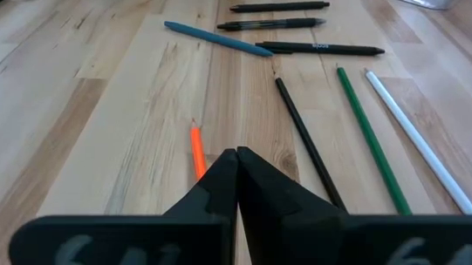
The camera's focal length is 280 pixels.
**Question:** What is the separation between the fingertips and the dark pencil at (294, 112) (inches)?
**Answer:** 6.1in.

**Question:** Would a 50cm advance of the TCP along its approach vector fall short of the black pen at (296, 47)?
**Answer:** No.

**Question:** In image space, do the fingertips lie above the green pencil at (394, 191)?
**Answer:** Yes.

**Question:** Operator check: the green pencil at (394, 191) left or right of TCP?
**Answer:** Right.

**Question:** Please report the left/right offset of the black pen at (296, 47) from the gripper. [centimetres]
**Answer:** Right: 8.8cm.

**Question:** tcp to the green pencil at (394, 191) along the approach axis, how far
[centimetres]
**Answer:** 6.7cm.

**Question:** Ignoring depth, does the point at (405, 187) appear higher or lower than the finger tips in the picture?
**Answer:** Lower.

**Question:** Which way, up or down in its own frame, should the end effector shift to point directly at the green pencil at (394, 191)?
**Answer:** Down.

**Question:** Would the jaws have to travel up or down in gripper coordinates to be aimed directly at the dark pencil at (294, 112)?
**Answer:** Down.

